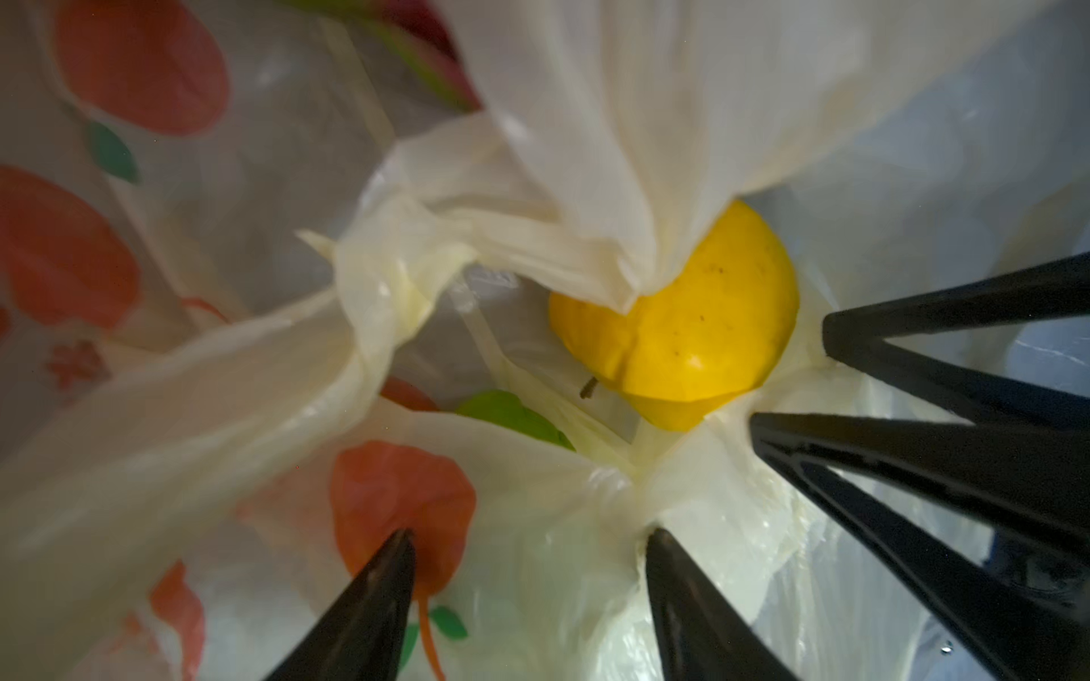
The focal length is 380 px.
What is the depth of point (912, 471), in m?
0.08
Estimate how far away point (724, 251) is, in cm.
11.5
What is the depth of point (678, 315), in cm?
11.3
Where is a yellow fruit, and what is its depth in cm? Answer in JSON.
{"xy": [694, 348], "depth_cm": 11.4}
